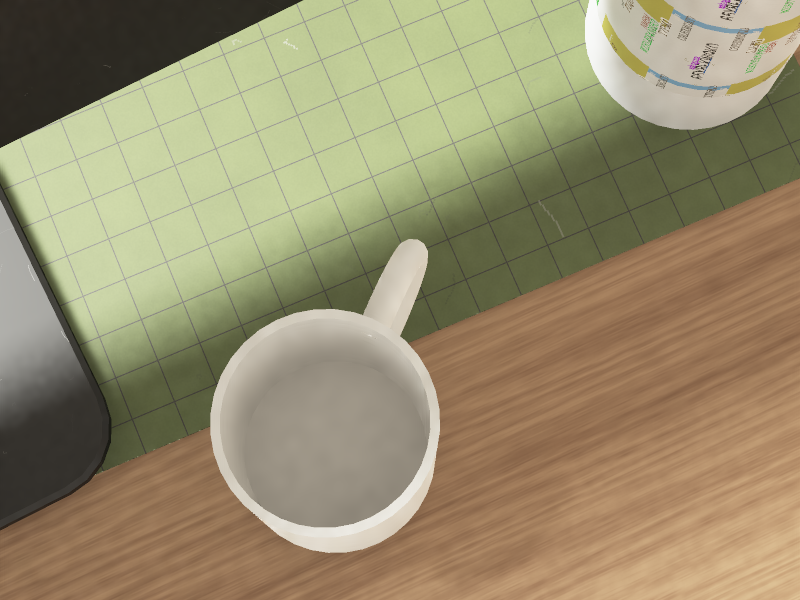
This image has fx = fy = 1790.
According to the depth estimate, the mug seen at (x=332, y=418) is 0.642 metres from the camera.
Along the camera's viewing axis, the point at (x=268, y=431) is 0.642 metres out.
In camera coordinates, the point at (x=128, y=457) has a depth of 0.644 metres.
